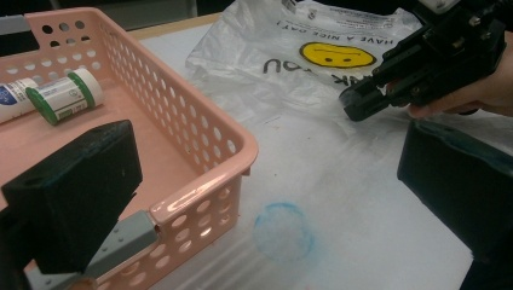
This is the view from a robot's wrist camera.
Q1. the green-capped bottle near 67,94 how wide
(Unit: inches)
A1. 1.3 in

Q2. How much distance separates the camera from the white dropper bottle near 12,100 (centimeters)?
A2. 25.3 cm

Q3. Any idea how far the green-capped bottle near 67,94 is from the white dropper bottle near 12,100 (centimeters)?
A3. 5.2 cm

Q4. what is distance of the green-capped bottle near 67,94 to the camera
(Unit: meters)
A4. 0.255 m

